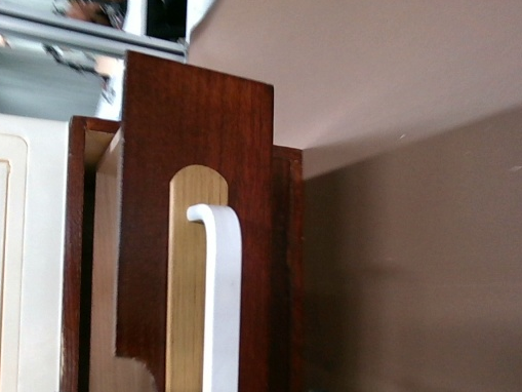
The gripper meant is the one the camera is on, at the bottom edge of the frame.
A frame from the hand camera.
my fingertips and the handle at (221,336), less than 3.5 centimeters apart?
yes

